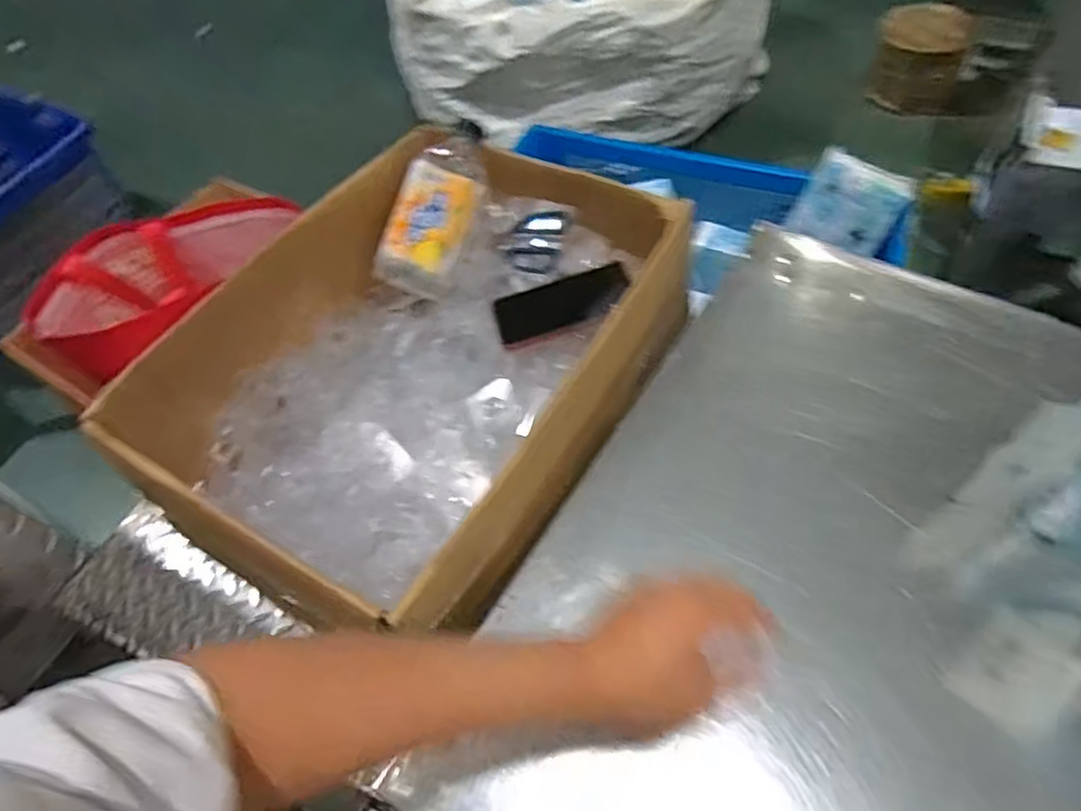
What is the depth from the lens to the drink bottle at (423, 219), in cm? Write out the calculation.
Opposite edges: (472, 121), (404, 291)
Physical span parallel to the image plane ≈ 22.5 cm
Apparent span = √((472 - 404)² + (291 - 121)²) = 183 px
Focal length ≈ 680 px
Distance = focal length · physical span / apparent span = 680 · 22.5 / 183 = 83.6 cm
